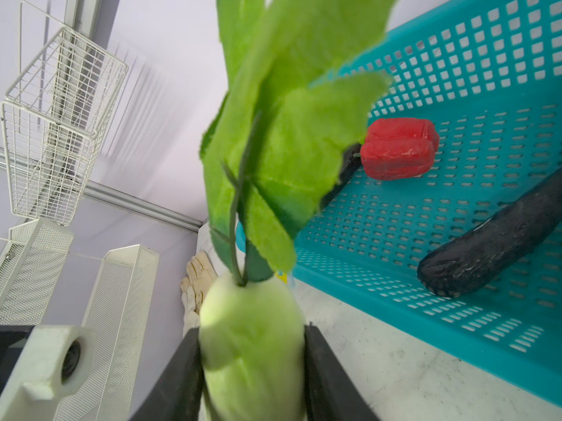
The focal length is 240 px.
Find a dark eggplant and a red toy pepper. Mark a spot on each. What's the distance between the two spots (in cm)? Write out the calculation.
Dark eggplant: pixel (457, 268), depth ≈ 19.7 cm
Red toy pepper: pixel (399, 148), depth ≈ 25.4 cm
Offset in the image plane ≈ 10.7 cm
Depth offset = 25.4 − 19.7 = 5.7 cm
Distance = √(offset in the image plane² + depth offset²) = √(10.7² + 5.7²) = 12.1 cm
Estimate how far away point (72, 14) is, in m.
0.301
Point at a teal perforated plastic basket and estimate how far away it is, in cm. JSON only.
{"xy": [485, 63], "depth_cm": 22.3}
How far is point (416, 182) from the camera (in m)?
0.280
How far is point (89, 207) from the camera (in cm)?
62.1
